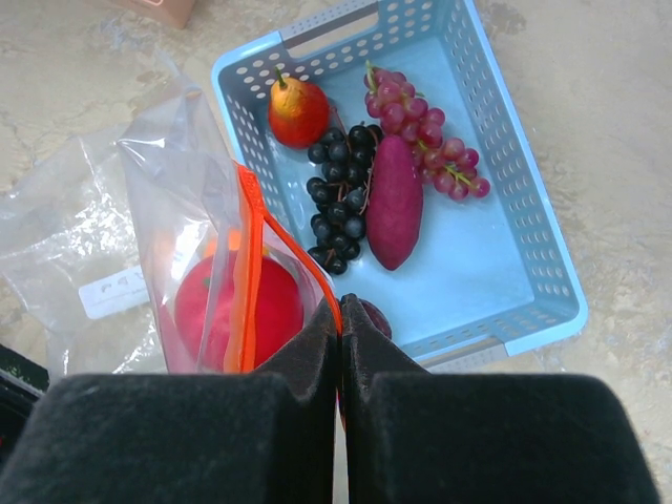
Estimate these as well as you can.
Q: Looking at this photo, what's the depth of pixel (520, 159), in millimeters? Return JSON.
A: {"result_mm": 311}
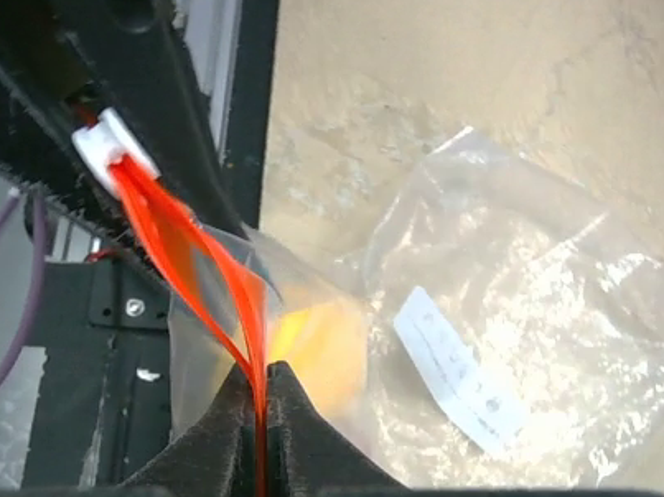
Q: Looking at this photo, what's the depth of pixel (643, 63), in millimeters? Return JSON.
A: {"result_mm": 553}
